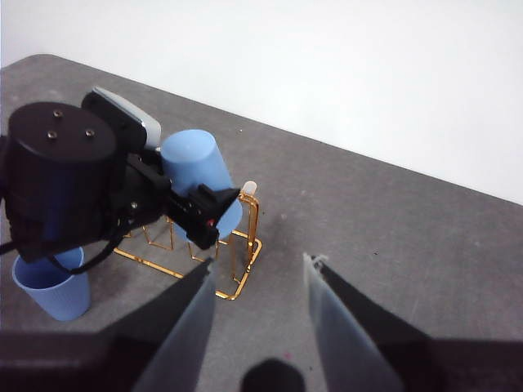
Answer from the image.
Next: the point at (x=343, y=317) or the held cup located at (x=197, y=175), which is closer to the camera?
The point at (x=343, y=317).
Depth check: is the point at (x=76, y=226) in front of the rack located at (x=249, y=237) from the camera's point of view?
Yep.
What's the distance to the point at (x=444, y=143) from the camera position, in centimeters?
About 81 centimeters.
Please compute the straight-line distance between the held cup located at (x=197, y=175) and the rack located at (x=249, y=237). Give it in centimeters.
About 24 centimeters.
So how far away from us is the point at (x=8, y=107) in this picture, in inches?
About 32 inches.
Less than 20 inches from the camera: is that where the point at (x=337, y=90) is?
Nope.
